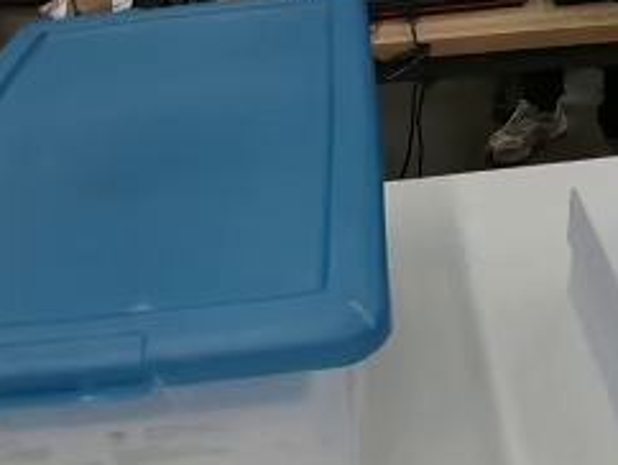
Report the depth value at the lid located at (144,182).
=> It's 44.4 centimetres away.
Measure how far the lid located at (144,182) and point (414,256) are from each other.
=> I get 30.9 centimetres.
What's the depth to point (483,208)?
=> Its depth is about 72.7 centimetres.
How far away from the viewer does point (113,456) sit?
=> The camera is 39.5 centimetres from point (113,456).
